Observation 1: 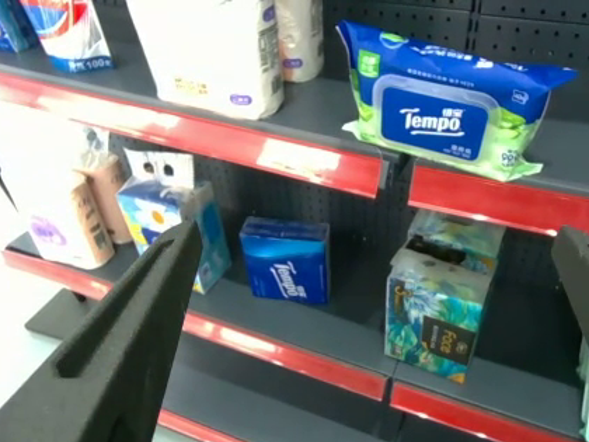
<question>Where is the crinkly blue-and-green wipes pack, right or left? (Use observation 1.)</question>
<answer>Right</answer>
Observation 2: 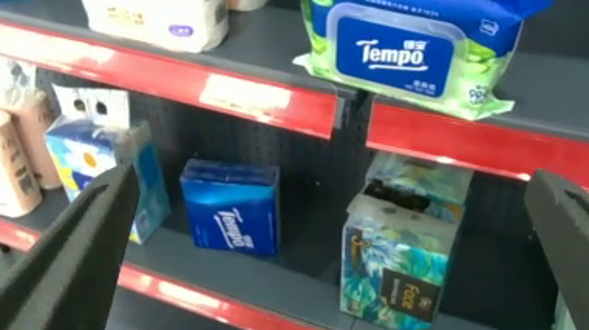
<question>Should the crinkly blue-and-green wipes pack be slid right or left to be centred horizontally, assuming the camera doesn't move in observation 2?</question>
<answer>Left</answer>
